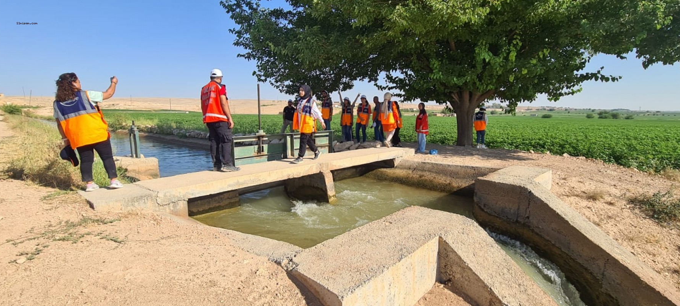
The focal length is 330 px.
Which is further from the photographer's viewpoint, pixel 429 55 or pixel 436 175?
pixel 429 55

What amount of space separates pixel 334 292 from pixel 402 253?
2.66 feet

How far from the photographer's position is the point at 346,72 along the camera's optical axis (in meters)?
12.5

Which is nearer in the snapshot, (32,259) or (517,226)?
(32,259)

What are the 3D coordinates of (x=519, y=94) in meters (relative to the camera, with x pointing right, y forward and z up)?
(5.22, 9.49, 1.71)

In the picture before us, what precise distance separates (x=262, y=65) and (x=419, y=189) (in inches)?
290

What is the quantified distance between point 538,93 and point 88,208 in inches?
413

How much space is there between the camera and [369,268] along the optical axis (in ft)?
8.88

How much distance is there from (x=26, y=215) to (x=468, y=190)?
6.98m

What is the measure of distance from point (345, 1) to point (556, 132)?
38.0 ft

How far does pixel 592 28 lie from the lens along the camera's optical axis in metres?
7.09

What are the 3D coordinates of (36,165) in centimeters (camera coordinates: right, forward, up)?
(-499, 564, -20)

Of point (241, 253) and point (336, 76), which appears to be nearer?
point (241, 253)

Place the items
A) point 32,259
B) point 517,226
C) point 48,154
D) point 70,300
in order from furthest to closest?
point 48,154 → point 517,226 → point 32,259 → point 70,300

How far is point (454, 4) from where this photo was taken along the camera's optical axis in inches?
271

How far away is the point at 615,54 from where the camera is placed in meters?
7.70

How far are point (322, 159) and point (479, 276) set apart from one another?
4860 mm

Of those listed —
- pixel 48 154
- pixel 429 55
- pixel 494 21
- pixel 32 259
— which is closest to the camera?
pixel 32 259

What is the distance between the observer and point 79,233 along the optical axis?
135 inches

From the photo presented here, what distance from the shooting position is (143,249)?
10.4 ft

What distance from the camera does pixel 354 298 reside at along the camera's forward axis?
2396 millimetres

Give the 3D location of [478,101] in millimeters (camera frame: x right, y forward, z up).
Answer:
(4567, 10768, 1706)

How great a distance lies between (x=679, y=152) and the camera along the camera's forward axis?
8225 mm
